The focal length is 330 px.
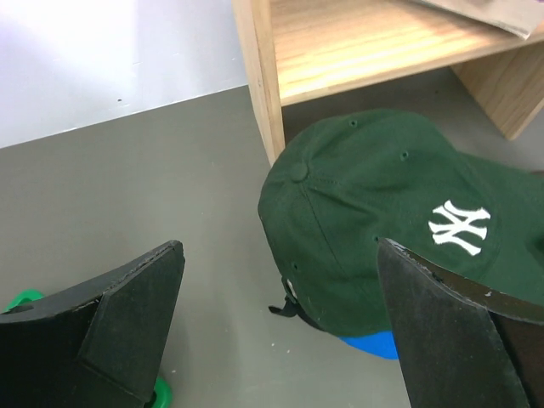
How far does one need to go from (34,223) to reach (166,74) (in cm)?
33.8

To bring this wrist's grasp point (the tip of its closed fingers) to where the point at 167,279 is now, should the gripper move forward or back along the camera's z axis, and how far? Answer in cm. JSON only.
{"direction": "back", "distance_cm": 2.1}

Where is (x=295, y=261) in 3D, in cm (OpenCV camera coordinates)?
(1.4, 4.2, 24.5)

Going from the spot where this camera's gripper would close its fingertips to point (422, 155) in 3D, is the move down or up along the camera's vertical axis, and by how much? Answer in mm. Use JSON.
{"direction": "up", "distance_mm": 55}

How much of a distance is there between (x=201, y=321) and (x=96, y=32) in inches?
18.14

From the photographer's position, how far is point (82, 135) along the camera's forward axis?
629 millimetres

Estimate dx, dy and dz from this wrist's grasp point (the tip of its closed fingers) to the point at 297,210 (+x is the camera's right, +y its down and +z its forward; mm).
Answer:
(14, -15, 95)

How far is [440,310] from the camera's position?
88 mm

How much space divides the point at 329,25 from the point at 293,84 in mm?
102

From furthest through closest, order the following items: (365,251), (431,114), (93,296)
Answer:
(431,114)
(365,251)
(93,296)

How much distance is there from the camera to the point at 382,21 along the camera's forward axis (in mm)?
379

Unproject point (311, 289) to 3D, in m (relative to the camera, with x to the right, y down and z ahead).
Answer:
(0.026, 0.063, 0.247)

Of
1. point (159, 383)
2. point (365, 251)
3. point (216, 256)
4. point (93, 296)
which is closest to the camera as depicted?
point (93, 296)

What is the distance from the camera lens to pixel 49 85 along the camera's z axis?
55.6 centimetres

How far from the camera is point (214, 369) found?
1.368ft

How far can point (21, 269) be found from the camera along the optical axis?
1.664ft

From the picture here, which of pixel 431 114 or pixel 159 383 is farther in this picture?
pixel 431 114

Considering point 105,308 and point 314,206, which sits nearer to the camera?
point 105,308

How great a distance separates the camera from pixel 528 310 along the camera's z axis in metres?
0.070

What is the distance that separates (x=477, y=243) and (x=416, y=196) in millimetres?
53

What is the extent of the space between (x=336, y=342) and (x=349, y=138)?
27.7 centimetres

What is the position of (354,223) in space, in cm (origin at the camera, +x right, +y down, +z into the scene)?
(5.5, 1.4, 23.5)

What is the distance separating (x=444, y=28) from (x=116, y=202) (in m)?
0.525

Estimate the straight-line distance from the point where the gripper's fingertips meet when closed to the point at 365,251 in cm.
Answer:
10.3

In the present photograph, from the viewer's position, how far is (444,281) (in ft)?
0.306

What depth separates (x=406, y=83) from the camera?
24.36 inches

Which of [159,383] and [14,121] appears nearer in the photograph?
[159,383]
